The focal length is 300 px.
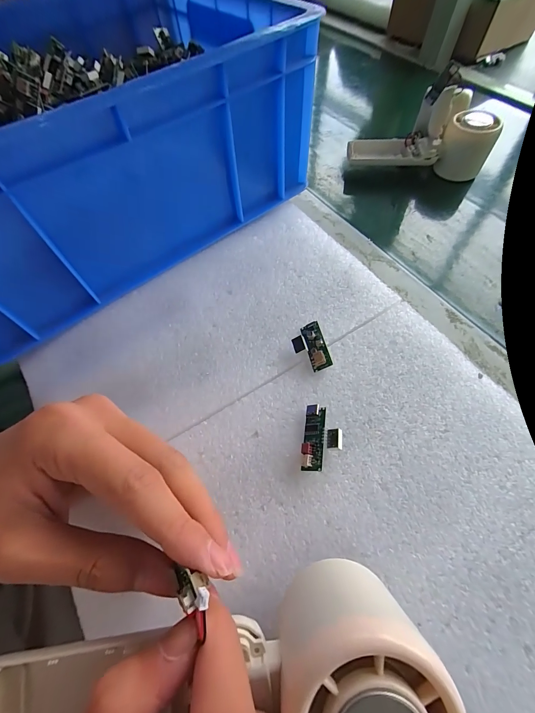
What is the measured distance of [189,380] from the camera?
214 mm

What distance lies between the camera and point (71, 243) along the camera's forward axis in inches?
8.88

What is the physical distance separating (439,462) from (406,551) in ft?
0.173

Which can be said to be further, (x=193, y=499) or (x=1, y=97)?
(x=1, y=97)

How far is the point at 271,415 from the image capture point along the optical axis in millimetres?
197

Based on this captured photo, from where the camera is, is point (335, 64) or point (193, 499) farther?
point (335, 64)

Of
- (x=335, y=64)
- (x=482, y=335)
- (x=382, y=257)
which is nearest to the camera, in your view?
(x=482, y=335)

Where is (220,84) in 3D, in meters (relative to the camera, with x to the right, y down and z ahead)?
(-0.029, -0.171, 0.191)

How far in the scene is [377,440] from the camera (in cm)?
18.7

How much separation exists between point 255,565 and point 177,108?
0.264 meters

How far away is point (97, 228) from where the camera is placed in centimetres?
23.2

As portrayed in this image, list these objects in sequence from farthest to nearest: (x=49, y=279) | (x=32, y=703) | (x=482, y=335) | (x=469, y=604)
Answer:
(x=482, y=335), (x=49, y=279), (x=469, y=604), (x=32, y=703)

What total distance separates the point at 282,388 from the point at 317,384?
0.024 meters

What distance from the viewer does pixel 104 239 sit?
0.799 ft

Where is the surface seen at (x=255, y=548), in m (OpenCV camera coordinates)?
(-0.007, 0.103, 0.162)

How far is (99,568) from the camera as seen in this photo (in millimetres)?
114

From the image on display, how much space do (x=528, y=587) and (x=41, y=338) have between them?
33.8 centimetres

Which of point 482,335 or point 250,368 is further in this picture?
point 482,335

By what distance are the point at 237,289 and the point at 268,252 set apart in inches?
1.97

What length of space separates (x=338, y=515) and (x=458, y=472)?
0.075m

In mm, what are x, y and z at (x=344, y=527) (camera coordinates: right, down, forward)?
(42, 93, 164)

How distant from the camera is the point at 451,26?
1.627 feet

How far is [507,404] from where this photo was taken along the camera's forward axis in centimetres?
19.5
